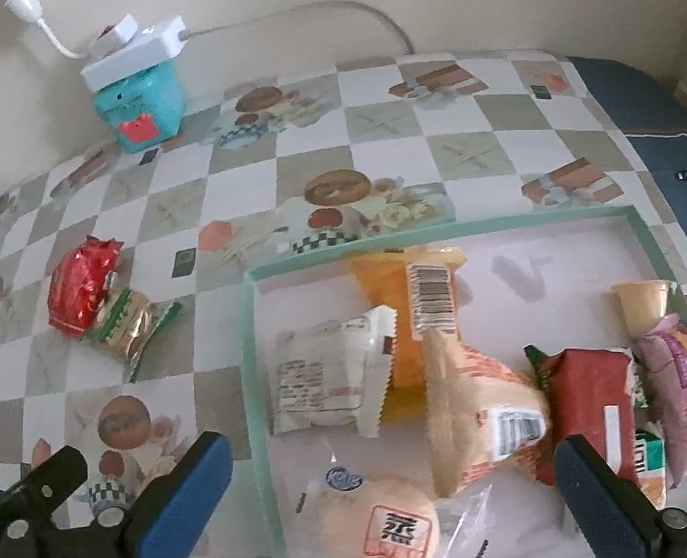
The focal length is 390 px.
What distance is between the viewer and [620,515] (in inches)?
2.14

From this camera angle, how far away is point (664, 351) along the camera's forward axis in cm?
16.3

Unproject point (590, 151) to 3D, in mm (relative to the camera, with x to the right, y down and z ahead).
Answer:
(226, -128, 298)

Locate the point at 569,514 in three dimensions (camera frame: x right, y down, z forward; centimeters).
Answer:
(12.7, 13.4, 16.3)

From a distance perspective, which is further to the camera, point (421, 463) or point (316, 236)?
point (316, 236)

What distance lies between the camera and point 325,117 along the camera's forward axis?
0.352 m

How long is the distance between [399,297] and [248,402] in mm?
99

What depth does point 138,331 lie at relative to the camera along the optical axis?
24.6 centimetres

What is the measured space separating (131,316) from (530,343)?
27.1 cm

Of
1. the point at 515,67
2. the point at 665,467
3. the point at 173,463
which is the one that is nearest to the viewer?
the point at 665,467

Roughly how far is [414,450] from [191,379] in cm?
15.1

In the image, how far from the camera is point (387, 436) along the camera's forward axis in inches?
8.03

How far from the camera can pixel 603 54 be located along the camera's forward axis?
1.270 feet

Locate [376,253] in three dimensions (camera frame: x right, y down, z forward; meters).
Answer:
(0.020, -0.015, 0.237)

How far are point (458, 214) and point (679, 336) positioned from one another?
7.02 inches

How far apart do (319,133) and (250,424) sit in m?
0.258

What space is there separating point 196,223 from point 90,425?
181 mm

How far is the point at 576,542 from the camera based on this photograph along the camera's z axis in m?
0.154

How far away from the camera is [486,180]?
28.9 cm

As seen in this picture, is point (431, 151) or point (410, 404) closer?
point (410, 404)

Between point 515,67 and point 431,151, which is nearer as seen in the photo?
point 431,151

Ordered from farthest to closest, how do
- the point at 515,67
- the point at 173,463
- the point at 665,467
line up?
the point at 515,67, the point at 173,463, the point at 665,467

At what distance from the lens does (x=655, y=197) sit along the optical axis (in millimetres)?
266
